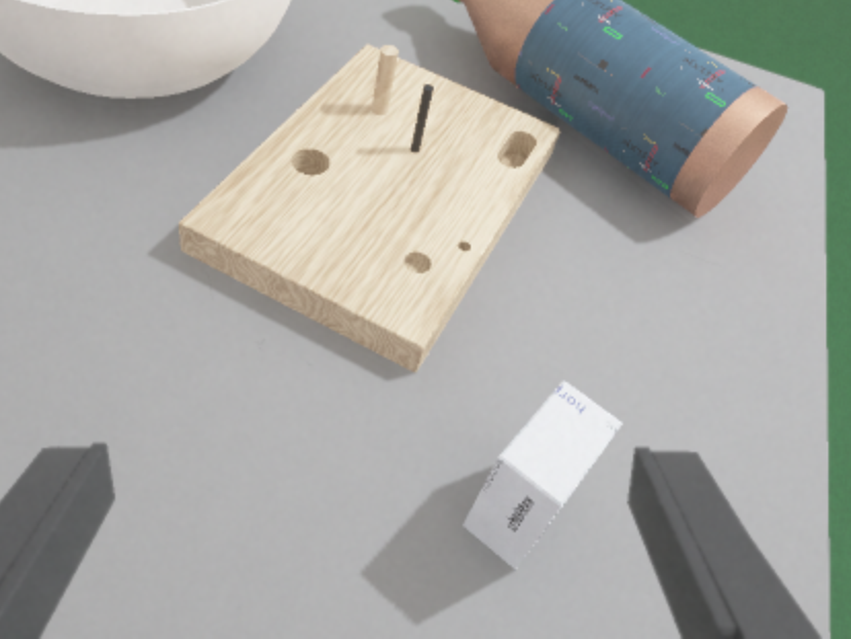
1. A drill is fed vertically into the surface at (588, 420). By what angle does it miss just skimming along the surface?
90°
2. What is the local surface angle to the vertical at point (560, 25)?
44°
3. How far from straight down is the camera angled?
38°
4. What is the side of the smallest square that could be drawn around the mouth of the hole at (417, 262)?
0.012 meters
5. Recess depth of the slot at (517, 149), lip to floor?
0.015 meters
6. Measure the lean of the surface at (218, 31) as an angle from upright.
5°
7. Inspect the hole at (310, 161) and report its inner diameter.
0.018 meters
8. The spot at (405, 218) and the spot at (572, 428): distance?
0.132 meters
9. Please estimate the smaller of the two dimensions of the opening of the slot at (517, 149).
0.014 meters
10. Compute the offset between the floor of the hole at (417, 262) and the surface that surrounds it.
0.007 meters
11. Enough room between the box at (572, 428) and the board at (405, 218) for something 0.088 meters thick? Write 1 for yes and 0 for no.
0
